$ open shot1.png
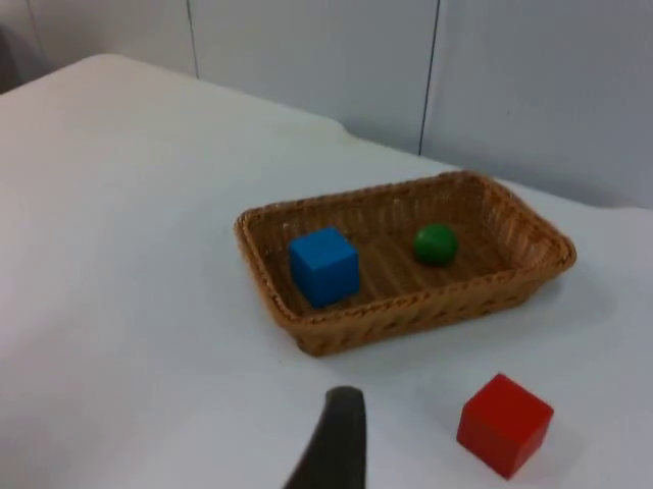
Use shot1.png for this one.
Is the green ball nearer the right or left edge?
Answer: right
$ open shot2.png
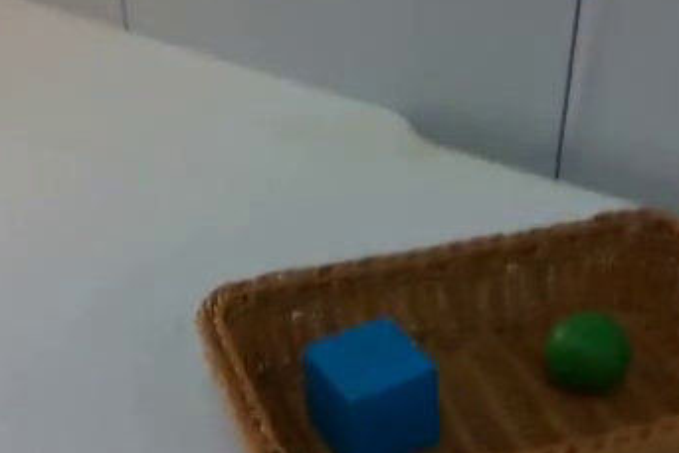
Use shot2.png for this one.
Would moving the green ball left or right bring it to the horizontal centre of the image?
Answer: left
